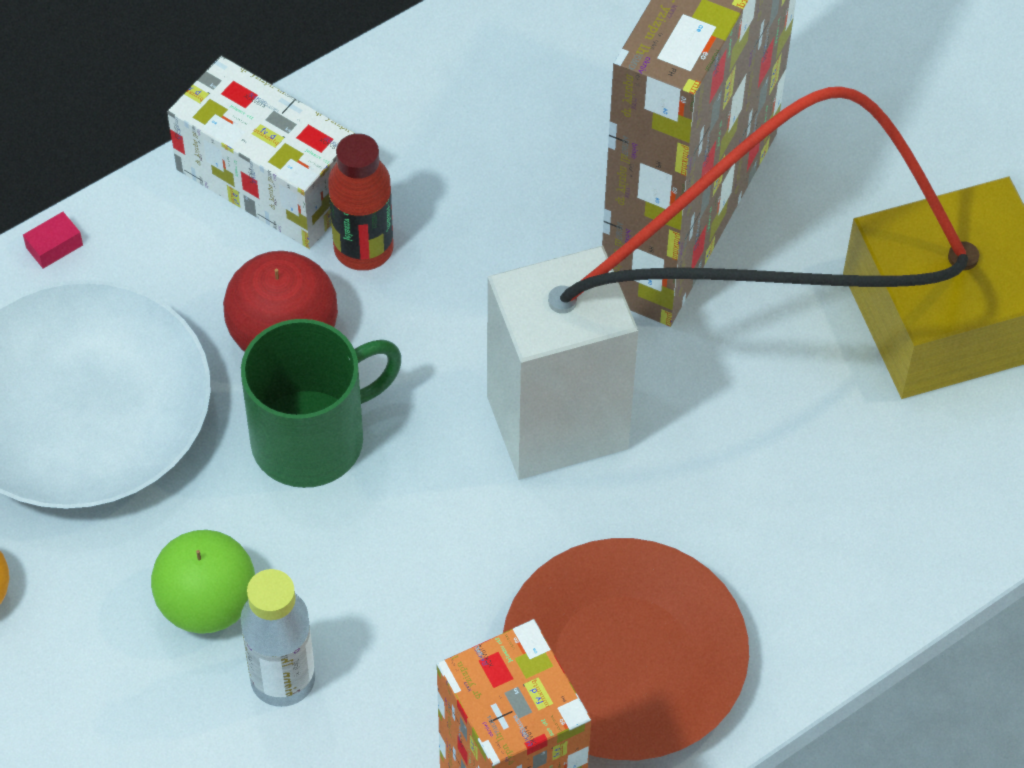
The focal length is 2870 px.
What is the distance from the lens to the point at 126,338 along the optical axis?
2.05m

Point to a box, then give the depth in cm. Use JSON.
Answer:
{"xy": [257, 149], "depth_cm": 206.7}

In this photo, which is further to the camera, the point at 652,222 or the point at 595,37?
the point at 595,37

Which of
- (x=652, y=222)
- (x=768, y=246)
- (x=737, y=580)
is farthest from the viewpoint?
(x=768, y=246)

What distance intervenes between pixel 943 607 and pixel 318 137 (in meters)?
0.56

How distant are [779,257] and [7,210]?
0.89 m

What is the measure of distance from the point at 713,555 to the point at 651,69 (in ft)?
1.15

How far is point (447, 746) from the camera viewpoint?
1.79 metres

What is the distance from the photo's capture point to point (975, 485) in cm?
201.0

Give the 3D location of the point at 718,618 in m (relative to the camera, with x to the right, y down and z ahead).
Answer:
(0.140, 0.158, 1.937)

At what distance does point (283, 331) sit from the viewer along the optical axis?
1.97 m

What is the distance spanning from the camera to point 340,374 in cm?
200.4

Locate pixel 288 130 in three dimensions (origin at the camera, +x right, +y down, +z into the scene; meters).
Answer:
(-0.162, -0.184, 2.076)

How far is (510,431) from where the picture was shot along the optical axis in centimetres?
198.6

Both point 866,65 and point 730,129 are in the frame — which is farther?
point 866,65

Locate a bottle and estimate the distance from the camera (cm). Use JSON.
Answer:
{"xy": [360, 204], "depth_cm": 203.0}

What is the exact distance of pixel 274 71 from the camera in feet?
9.18

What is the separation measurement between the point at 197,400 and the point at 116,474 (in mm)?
76

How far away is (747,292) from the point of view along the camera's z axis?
209.4 cm
